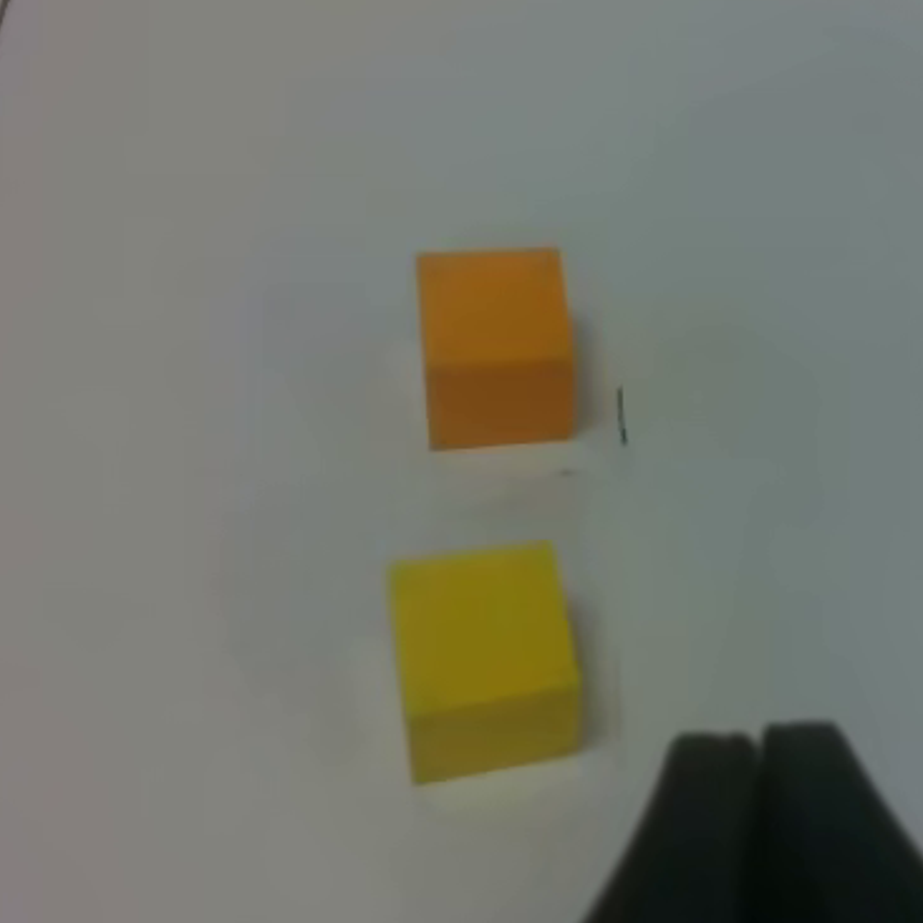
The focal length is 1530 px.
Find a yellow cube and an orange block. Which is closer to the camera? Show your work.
Yellow cube: at (490, 677), depth ≈ 35.9 cm
Orange block: at (495, 316), depth ≈ 42.2 cm
Depths: 35.9 < 42.2
Closer to the camera: yellow cube
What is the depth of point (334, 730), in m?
0.389
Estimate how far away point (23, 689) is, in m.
0.386
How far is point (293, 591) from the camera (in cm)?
41.2
